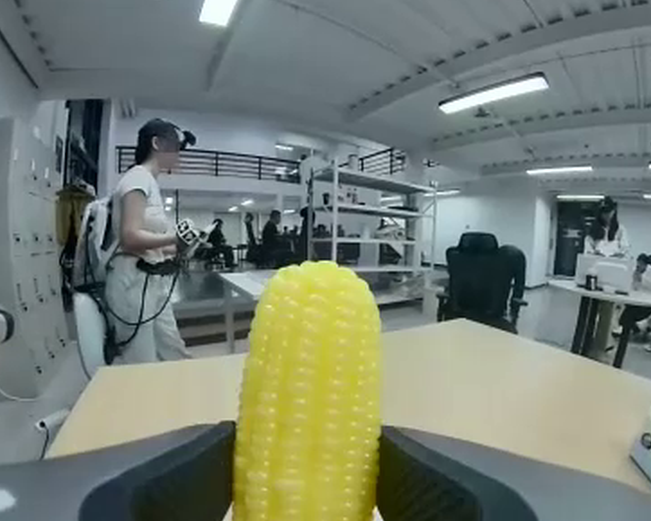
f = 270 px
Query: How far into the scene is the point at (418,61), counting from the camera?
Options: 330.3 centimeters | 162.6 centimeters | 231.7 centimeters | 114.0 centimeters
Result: 231.7 centimeters
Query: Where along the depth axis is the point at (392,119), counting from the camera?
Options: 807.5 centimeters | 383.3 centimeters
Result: 383.3 centimeters
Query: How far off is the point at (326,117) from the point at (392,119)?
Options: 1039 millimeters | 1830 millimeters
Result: 1039 millimeters
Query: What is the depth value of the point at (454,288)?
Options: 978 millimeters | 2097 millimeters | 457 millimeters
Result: 2097 millimeters
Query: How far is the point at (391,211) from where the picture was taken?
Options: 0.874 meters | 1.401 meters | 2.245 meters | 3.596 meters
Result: 3.596 meters
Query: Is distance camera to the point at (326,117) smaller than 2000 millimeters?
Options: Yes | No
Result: No
